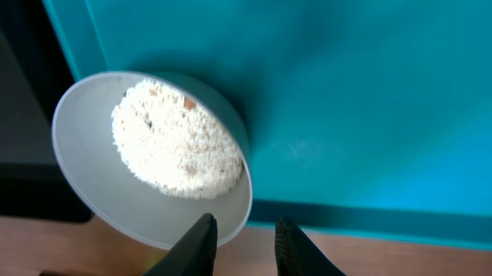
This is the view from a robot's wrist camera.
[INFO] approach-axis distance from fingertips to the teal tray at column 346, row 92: 69mm
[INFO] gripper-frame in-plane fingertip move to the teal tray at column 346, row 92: right by 57mm; up by 34mm
